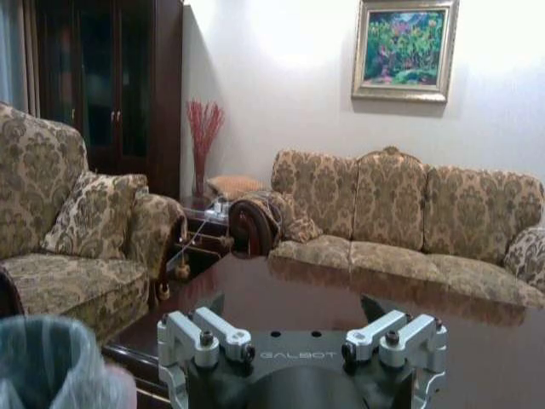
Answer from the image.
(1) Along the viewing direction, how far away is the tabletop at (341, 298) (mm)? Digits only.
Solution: 1122
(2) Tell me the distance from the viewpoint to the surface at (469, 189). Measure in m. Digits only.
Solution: 2.090
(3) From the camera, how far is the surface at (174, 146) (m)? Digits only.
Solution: 3.054
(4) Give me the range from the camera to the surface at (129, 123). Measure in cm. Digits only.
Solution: 280.4
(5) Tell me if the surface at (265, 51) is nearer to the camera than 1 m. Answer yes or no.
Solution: no
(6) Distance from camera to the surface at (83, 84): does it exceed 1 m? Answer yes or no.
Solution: yes
